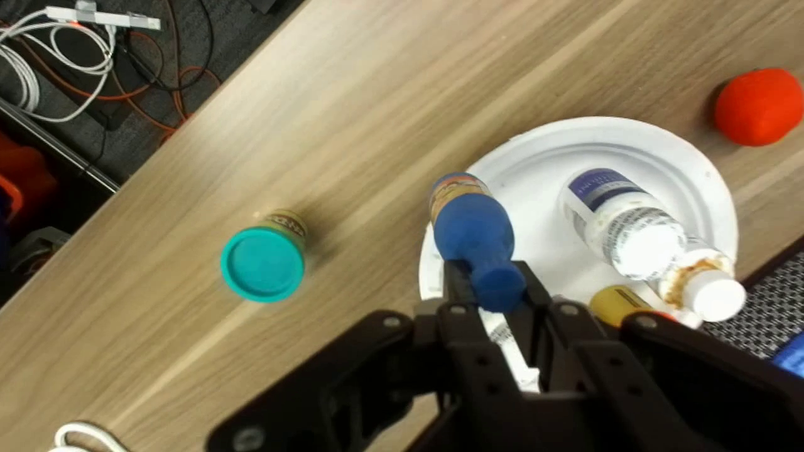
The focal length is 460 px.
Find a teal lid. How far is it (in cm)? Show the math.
Position in the image: (260, 259)
Edges: (233, 236), (290, 294)
Apparent size = √((290 − 233)² + (294 − 236)²) = 81 px
Physical size ≈ 5.0 cm
Depth = focal length × physical size ÷ apparent size = 460 × 5.0 ÷ 81 = 28.4 cm
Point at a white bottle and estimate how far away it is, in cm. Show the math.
Position in the image: (624, 225)
Edges: (595, 253), (644, 191)
Apparent size = √((644 − 595)² + (253 − 191)²) = 79 px
Physical size ≈ 4.4 cm
Depth = focal length × physical size ÷ apparent size = 460 × 4.4 ÷ 79 = 25.6 cm
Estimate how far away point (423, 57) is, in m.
0.288
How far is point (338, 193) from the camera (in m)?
0.322
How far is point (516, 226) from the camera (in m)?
0.331
